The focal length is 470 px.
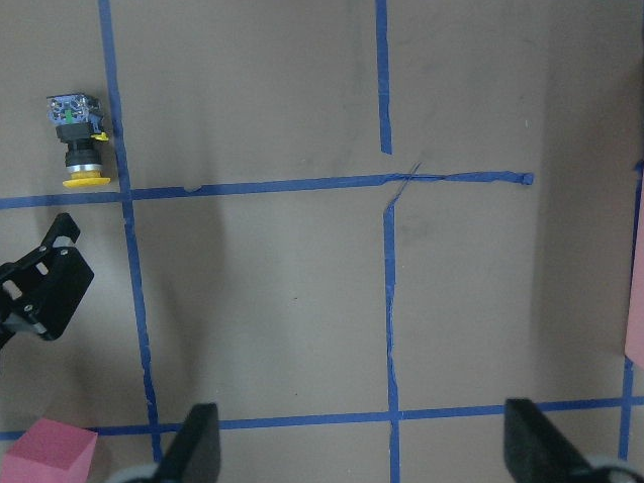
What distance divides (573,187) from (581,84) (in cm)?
9.2

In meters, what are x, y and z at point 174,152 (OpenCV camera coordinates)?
(-0.135, -0.082, 0.429)

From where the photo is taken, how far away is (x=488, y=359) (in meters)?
0.46

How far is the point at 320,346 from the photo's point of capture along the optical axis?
0.46 metres

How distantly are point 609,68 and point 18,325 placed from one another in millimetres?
510

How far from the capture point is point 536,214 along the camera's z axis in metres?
0.44

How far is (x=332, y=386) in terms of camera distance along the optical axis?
0.46m

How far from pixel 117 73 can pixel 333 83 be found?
0.633ft

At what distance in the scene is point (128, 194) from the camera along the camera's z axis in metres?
0.43

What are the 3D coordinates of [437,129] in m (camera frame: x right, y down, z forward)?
(0.104, -0.101, 0.425)

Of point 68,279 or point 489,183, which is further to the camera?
point 489,183

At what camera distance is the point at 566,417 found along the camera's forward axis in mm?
465

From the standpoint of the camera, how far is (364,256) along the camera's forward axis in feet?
1.45

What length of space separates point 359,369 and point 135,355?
21.8cm

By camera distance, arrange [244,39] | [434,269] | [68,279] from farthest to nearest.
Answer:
1. [434,269]
2. [244,39]
3. [68,279]

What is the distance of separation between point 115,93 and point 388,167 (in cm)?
25.5

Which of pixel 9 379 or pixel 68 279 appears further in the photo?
pixel 9 379

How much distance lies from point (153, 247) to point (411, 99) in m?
0.27

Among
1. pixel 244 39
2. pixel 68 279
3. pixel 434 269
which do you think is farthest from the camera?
pixel 434 269

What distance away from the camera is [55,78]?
1.382 feet

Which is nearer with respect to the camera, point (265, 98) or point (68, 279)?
point (68, 279)

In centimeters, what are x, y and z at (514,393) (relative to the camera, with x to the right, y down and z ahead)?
(18.9, 15.0, 46.1)

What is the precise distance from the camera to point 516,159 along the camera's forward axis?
0.43m
